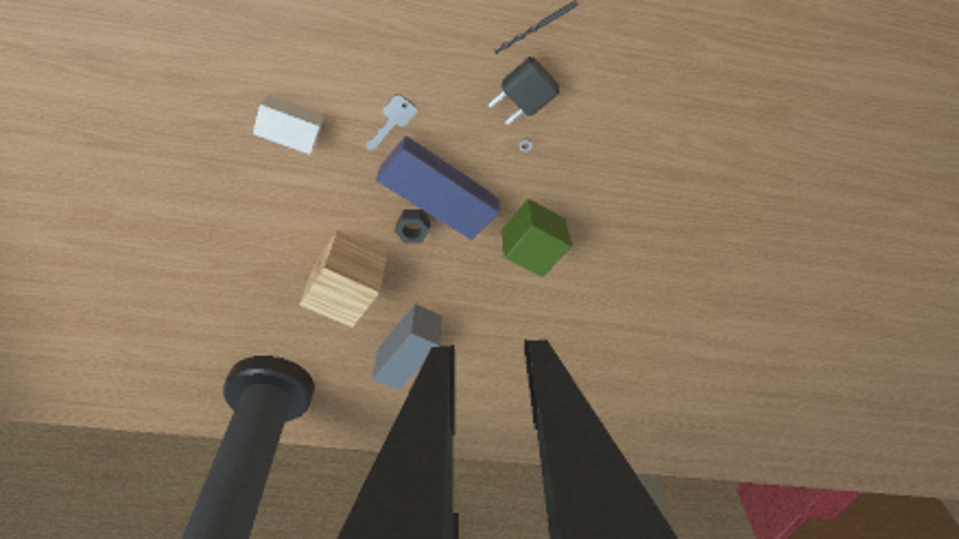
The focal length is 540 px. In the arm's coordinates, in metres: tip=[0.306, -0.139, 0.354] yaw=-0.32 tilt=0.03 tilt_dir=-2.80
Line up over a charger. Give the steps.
Charger: pixel (527, 88)
Where the gripper would land: (479, 25)
Error right in the picture ≈ 0.032 m
Error up in the picture ≈ -0.041 m
Picture right, in the arm's axes = (cos(yaw), sin(yaw)) = (cos(-0.32), sin(-0.32)) = (0.949, -0.315)
Picture up, in the arm's axes = (-sin(yaw), cos(yaw)) = (0.315, 0.949)
Move = error right × picture right + error up × picture up = 0.032 × (0.949, -0.315) + (-0.041) × (0.315, 0.949) = (0.017, -0.049) m
Target = tip + move = (0.306, -0.139) + (0.017, -0.049) = (0.323, -0.188) m
Length of the move = √(0.017² + (-0.049)²) = 0.052 m
Lined up already (within 0.02 m)? 0.052 ≥ 0.02, so no
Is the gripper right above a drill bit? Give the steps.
Drill bit: pixel (540, 25)
Where the gripper would land: (479, 25)
Error right in the picture ≈ 0.042 m
Error up in the picture ≈ -0.001 m
Picture right, in the arm's axes = (cos(yaw), sin(yaw)) = (cos(-0.32), sin(-0.32)) = (0.949, -0.315)
Picture up, in the arm's axes = (-sin(yaw), cos(yaw)) = (0.315, 0.949)
Move = error right × picture right + error up × picture up = 0.042 × (0.949, -0.315) + (-0.001) × (0.315, 0.949) = (0.040, -0.014) m
Target = tip + move = (0.306, -0.139) + (0.040, -0.014) = (0.346, -0.153) m
Length of the move = √(0.040² + (-0.014)²) = 0.042 m
Lined up (within 0.02 m)? 0.042 ≥ 0.02, so no
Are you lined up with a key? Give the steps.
Key: pixel (394, 116)
Where the gripper would land: (479, 25)
Error right in the picture ≈ -0.068 m
Error up in the picture ≈ -0.065 m
Picture right, in the arm's axes = (cos(yaw), sin(yaw)) = (cos(-0.32), sin(-0.32)) = (0.949, -0.315)
Picture up, in the arm's axes = (-sin(yaw), cos(yaw)) = (0.315, 0.949)
Move = error right × picture right + error up × picture up = -0.068 × (0.949, -0.315) + (-0.065) × (0.315, 0.949) = (-0.085, -0.040) m
Target = tip + move = (0.306, -0.139) + (-0.085, -0.040) = (0.221, -0.179) m
Length of the move = √((-0.085)² + (-0.040)²) = 0.094 m
Lined up (within 0.02 m)? 0.094 ≥ 0.02, so no
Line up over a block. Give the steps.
Block: pixel (437, 188)
Where the gripper would land: (479, 25)
Error right in the picture ≈ -0.038 m
Error up in the picture ≈ -0.118 m
Picture right, in the arm's axes = (cos(yaw), sin(yaw)) = (cos(-0.32), sin(-0.32)) = (0.949, -0.315)
Picture up, in the arm's axes = (-sin(yaw), cos(yaw)) = (0.315, 0.949)
Move = error right × picture right + error up × picture up = -0.038 × (0.949, -0.315) + (-0.118) × (0.315, 0.949) = (-0.073, -0.100) m
Target = tip + move = (0.306, -0.139) + (-0.073, -0.100) = (0.233, -0.239) m
Length of the move = √((-0.073)² + (-0.100)²) = 0.124 m
Lined up already (within 0.02 m)? 0.124 ≥ 0.02, so no
